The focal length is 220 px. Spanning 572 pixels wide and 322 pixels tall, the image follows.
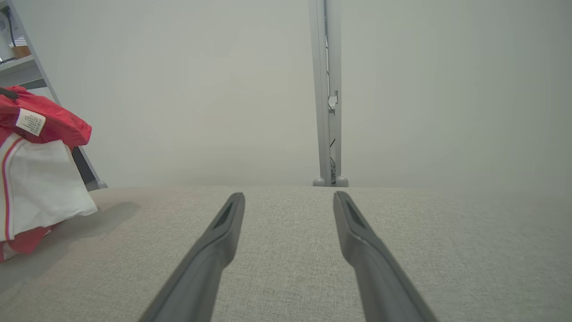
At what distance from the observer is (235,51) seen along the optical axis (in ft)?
1.958

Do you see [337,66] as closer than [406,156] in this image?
Yes

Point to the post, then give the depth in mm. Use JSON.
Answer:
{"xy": [329, 89], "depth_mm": 602}

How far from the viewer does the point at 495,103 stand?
51.7 centimetres

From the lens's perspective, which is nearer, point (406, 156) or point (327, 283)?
point (327, 283)

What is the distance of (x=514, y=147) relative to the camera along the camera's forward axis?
54.8cm

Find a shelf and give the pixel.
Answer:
(17, 67)

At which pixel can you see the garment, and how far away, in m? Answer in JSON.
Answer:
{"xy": [44, 188], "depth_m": 0.302}

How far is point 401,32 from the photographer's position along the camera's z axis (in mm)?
504

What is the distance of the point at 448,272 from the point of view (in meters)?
0.214

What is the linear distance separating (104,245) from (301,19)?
0.614 metres

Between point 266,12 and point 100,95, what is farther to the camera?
point 100,95

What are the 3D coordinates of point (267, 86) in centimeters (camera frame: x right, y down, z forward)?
(-5.2, -25.9, 62.1)

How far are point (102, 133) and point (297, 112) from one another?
75.6cm

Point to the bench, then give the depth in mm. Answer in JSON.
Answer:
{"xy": [290, 269], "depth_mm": 237}

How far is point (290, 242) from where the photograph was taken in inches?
10.81

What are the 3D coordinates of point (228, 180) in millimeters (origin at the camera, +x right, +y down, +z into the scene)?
(-208, 6, 794)

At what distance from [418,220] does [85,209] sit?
49.1 cm

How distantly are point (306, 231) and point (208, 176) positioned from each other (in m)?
0.609

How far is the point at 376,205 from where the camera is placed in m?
0.340

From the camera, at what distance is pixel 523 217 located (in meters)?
0.278
